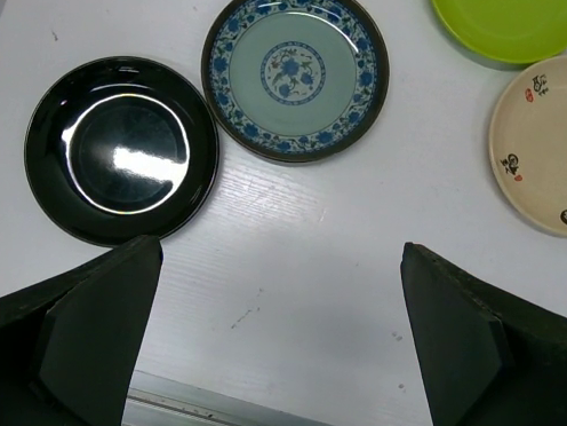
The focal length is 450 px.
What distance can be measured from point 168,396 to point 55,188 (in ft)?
0.611

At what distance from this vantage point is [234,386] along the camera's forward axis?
36.3cm

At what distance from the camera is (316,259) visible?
367mm

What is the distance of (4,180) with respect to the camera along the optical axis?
363 millimetres

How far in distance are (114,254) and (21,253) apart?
0.946 ft

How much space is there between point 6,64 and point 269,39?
0.215m

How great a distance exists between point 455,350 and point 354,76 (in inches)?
12.11

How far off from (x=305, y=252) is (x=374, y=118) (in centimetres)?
12.1

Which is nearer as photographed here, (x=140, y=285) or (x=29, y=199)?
(x=140, y=285)

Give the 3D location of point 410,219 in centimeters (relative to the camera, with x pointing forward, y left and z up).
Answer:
(36.9, -10.5, -0.5)

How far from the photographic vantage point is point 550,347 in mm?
63

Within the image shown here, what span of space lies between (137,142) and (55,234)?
0.098m

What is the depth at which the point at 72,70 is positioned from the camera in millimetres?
348

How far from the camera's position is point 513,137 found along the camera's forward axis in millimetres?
373

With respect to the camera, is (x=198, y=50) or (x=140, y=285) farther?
(x=198, y=50)

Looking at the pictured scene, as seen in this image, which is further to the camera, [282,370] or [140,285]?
[282,370]

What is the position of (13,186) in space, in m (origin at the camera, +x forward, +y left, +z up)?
(0.363, 0.217, 0.022)

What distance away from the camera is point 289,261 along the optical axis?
366 mm

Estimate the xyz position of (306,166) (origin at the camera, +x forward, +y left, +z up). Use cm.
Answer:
(36.9, -1.9, 3.8)

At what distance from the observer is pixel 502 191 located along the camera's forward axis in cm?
37.2

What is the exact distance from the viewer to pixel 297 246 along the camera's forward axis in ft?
1.203
